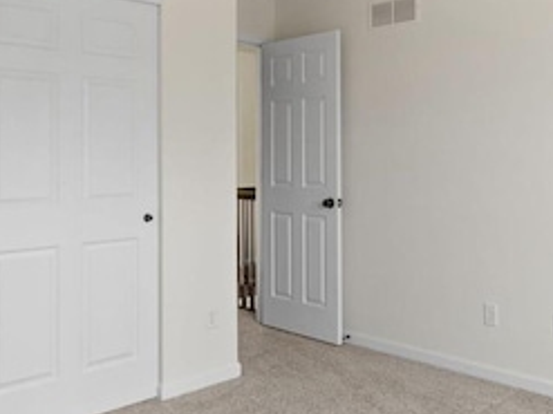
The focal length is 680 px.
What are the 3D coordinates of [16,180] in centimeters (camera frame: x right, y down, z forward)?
(-114, -13, 316)

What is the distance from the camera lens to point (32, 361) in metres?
3.27

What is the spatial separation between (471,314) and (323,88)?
1708 mm

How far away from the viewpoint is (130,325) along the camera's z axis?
3581 millimetres

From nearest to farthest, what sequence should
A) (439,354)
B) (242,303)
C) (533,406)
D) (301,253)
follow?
1. (533,406)
2. (439,354)
3. (301,253)
4. (242,303)

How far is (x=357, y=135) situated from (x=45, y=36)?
2032 mm

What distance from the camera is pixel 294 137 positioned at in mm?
4686

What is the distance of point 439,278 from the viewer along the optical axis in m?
4.02

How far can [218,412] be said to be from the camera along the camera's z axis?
136 inches

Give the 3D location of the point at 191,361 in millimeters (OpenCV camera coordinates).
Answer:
(-439, 816, 3790)

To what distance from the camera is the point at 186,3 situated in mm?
3644

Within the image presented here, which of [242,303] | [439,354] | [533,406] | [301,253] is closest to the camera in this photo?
[533,406]

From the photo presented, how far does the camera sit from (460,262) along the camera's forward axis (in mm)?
3912

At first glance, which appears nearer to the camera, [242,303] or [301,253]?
[301,253]

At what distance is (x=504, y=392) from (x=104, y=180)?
7.67 feet

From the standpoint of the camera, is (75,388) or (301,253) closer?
(75,388)

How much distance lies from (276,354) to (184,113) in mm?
1664

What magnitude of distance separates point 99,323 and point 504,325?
213 centimetres

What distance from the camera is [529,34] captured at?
11.4 ft

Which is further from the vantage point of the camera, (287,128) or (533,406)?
(287,128)

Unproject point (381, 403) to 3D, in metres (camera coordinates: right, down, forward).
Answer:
(0.54, 0.98, 3.49)

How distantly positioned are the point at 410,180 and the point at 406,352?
1.07 meters

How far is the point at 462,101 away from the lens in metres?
3.80
